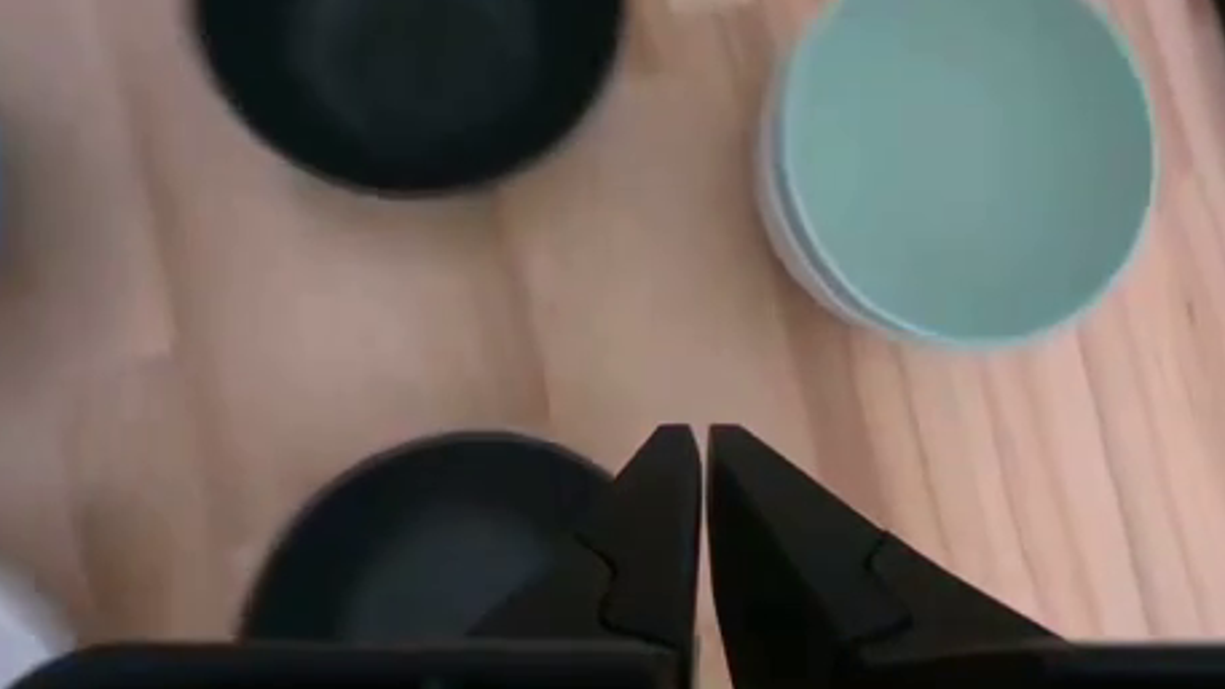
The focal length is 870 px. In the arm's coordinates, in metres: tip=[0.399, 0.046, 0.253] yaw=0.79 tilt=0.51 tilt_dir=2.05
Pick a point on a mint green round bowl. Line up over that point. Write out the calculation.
Mint green round bowl: at (955, 140)
Where the gripper would land: (545, 430)
Gap right in the image ≈ 0.174 m
Gap up in the image ≈ 0.127 m
Image right, in the arm's axes = (cos(yaw), sin(yaw)) = (cos(0.79), sin(0.79)) = (0.704, 0.710)
Image up, in the arm's axes = (-sin(yaw), cos(yaw)) = (-0.710, 0.704)
Move = gap right × image right + gap up × image up = 0.174 × (0.704, 0.710) + 0.127 × (-0.710, 0.704) = (0.032, 0.213) m
Goal = tip + move = (0.399, 0.046) + (0.032, 0.213) = (0.431, 0.259) m
Length of the move = √(0.032² + 0.213²) = 0.215 m
Lined up before the move (within 0.02 m)? 0.215 ≥ 0.02, so no
